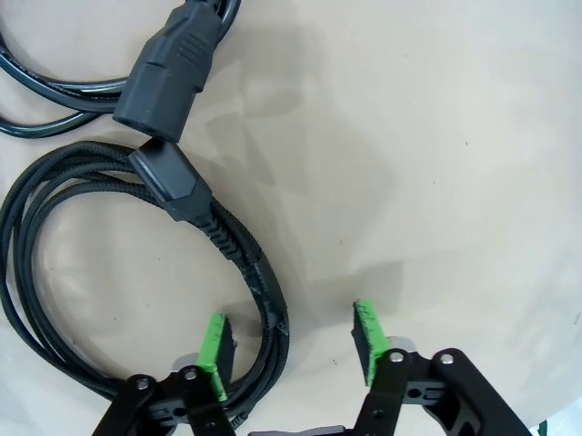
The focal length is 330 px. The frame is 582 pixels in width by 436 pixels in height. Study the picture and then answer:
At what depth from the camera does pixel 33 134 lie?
0.114 metres

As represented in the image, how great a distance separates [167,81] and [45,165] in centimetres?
7.8

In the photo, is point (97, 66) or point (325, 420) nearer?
point (97, 66)

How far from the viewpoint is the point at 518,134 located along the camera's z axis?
0.455 feet

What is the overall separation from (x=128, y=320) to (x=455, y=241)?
0.176 metres

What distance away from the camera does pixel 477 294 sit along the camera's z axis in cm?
17.0

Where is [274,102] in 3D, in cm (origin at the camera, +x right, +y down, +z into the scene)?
(-0.7, -4.8, 12.6)

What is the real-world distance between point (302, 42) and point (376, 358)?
0.121 meters

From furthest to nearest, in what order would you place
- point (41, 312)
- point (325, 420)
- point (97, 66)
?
point (325, 420) > point (41, 312) > point (97, 66)

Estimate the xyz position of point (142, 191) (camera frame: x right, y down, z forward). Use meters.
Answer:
(-0.061, -0.013, 0.126)

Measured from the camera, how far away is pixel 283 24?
11.5 centimetres

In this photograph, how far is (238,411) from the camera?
0.165 m

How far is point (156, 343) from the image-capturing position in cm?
16.1

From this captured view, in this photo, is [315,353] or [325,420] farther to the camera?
[325,420]

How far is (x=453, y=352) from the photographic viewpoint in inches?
3.71

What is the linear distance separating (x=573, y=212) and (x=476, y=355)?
0.119 meters

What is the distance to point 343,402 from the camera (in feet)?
0.626
